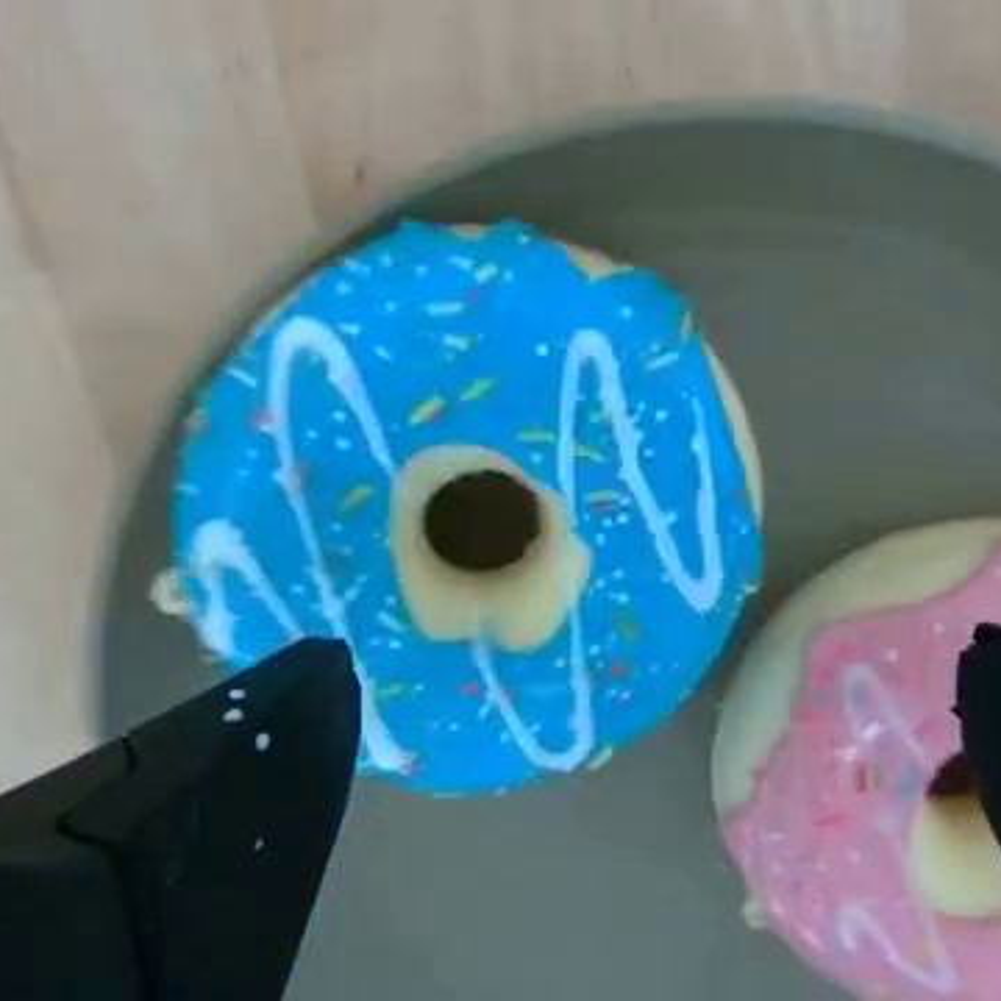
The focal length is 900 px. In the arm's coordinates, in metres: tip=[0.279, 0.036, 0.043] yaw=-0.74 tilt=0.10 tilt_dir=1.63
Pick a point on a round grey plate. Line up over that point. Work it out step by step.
Round grey plate: at (985, 307)
Spot straight below the gripper: (655, 600)
Offset right in the picture ≈ 0.050 m
Offset up in the picture ≈ 0.039 m
Picture right, in the arm's axes = (cos(yaw), sin(yaw)) = (cos(-0.74), sin(-0.74)) = (0.738, -0.674)
Picture up, in the arm's axes = (-sin(yaw), cos(yaw)) = (0.674, 0.738)
Move = offset right · picture right + offset up · picture up = 0.050 · (0.738, -0.674) + 0.039 · (0.674, 0.738) = (0.063, -0.005) m
Target = tip + move = (0.279, 0.036) + (0.063, -0.005) = (0.342, 0.031) m
Length of the move = √(0.063² + (-0.005)²) = 0.063 m
Lined up already (within 0.02 m)? 0.063 ≥ 0.02, so no
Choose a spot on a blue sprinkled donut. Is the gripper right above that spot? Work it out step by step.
Blue sprinkled donut: at (471, 501)
Spot straight below the gripper: (655, 600)
Offset right in the picture ≈ -0.026 m
Offset up in the picture ≈ 0.013 m
Picture right, in the arm's axes = (cos(yaw), sin(yaw)) = (cos(-0.74), sin(-0.74)) = (0.738, -0.674)
Picture up, in the arm's axes = (-sin(yaw), cos(yaw)) = (0.674, 0.738)
Move = offset right · picture right + offset up · picture up = -0.026 · (0.738, -0.674) + 0.013 · (0.674, 0.738) = (-0.010, 0.027) m
Target = tip + move = (0.279, 0.036) + (-0.010, 0.027) = (0.269, 0.063) m
Length of the move = √((-0.010)² + 0.027²) = 0.029 m
Lined up (within 0.02 m)? 0.029 ≥ 0.02, so no
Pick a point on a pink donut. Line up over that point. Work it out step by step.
Pink donut: at (832, 793)
Spot straight below the gripper: (655, 600)
Offset right in the picture ≈ 0.028 m
Offset up in the picture ≈ -0.030 m
Picture right, in the arm's axes = (cos(yaw), sin(yaw)) = (cos(-0.74), sin(-0.74)) = (0.738, -0.674)
Picture up, in the arm's axes = (-sin(yaw), cos(yaw)) = (0.674, 0.738)
Move = offset right · picture right + offset up · picture up = 0.028 · (0.738, -0.674) + (-0.030) · (0.674, 0.738) = (0.000, -0.041) m
Target = tip + move = (0.279, 0.036) + (0.000, -0.041) = (0.279, -0.005) m
Length of the move = √(0.000² + (-0.041)²) = 0.041 m
Lined up already (within 0.02 m)? 0.041 ≥ 0.02, so no
